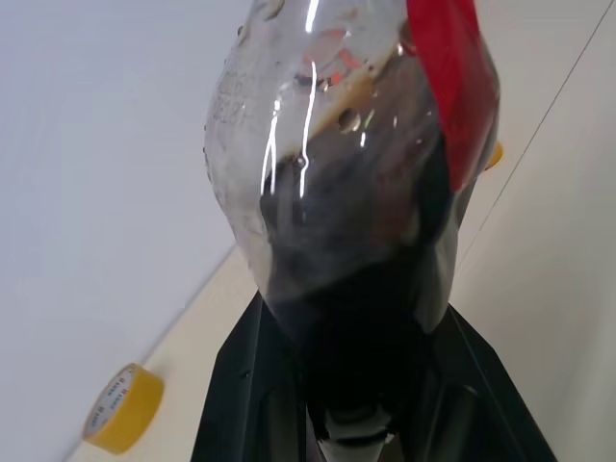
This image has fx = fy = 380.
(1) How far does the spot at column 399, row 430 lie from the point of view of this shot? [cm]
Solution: 7.0 centimeters
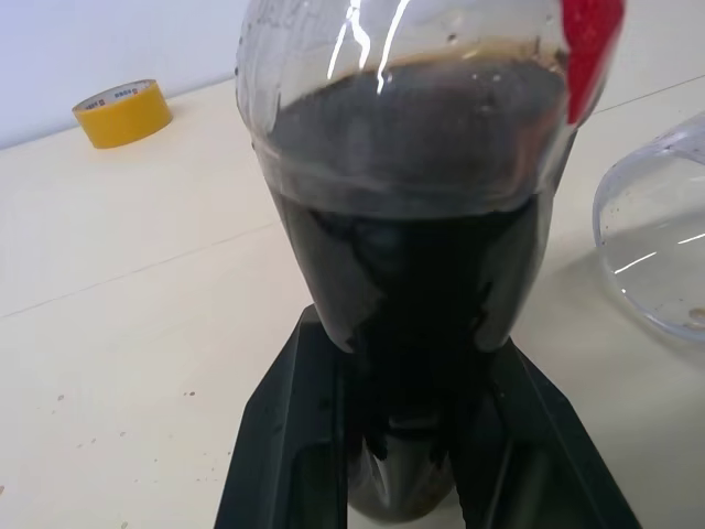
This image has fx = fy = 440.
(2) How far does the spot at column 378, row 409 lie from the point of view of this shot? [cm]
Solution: 6.8 centimeters
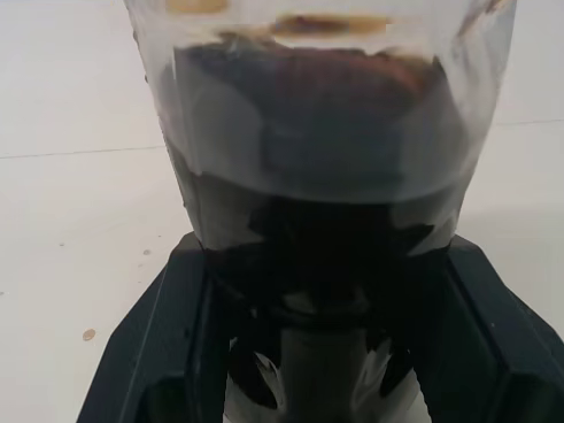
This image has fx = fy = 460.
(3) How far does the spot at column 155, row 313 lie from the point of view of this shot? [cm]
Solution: 6.8 centimeters
